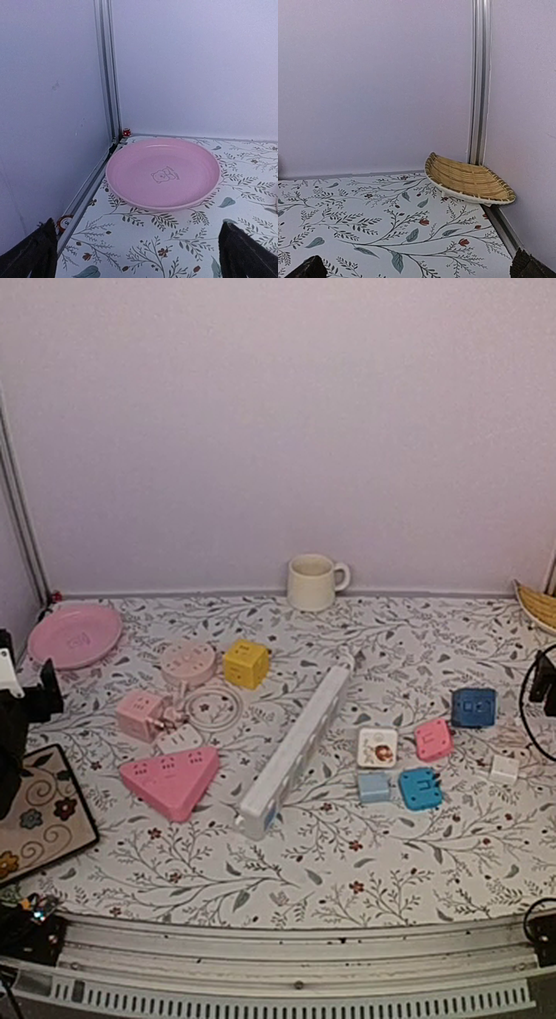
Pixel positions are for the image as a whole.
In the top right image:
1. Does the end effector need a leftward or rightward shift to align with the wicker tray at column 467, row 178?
right
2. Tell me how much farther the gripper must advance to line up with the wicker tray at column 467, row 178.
334 mm
